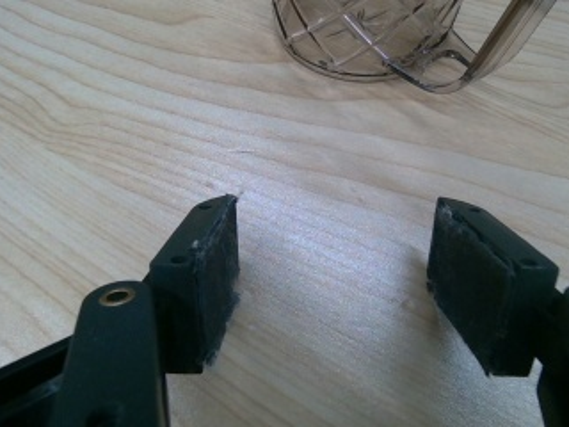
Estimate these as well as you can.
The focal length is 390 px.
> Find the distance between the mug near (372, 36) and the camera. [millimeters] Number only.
126
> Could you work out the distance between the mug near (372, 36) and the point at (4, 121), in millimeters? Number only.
131
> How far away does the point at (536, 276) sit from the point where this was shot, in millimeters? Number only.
62
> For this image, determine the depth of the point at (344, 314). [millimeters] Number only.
101
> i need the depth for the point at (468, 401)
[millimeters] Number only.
90
